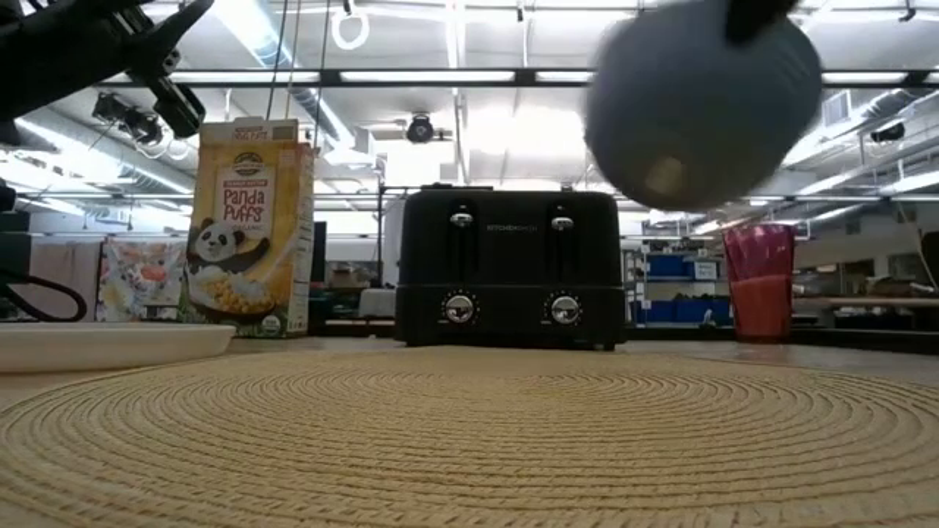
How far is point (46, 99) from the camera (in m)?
0.39
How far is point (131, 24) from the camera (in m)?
0.43
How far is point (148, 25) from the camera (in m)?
0.45
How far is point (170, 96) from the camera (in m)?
0.42
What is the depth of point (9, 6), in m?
0.39
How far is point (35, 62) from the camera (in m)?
0.36
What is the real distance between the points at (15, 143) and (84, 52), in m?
0.10
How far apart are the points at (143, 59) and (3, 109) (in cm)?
11.5
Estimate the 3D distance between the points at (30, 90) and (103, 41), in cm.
6.6
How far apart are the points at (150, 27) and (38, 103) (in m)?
0.12
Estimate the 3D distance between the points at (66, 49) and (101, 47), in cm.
2.3
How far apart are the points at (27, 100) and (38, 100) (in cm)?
0.7
